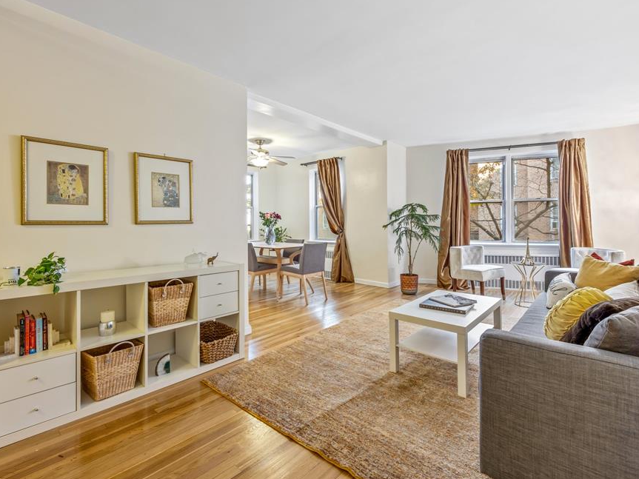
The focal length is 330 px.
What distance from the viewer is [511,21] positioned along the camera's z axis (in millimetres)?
2154

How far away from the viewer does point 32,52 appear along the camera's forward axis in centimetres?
211

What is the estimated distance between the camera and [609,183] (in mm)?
4645

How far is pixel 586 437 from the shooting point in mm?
1166

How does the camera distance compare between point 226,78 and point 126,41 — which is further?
point 226,78

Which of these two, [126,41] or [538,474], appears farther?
[126,41]

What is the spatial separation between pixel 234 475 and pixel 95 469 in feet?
2.15

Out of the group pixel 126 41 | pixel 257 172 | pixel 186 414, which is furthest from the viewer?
pixel 257 172

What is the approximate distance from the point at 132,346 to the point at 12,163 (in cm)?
132

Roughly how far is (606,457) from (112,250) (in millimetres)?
2878

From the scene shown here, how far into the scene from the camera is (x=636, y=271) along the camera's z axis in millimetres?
2391

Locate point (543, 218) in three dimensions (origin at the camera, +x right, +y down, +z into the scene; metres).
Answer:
(3.60, -0.33, 5.24)

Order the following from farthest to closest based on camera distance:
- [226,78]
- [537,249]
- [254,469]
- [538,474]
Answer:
1. [537,249]
2. [226,78]
3. [254,469]
4. [538,474]

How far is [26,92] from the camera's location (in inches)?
82.2

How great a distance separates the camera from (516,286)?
5363 mm

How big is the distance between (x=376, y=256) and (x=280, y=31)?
4.12 meters

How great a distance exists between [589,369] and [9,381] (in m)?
2.62

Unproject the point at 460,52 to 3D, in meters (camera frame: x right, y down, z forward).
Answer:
(1.11, -1.46, 2.56)

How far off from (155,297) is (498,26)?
2976 millimetres

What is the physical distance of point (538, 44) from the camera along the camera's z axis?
2431 mm

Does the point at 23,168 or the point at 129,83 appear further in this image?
the point at 129,83

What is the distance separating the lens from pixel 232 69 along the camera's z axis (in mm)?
2855

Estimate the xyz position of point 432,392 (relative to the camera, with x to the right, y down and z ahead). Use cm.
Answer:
(75, 101, 219)
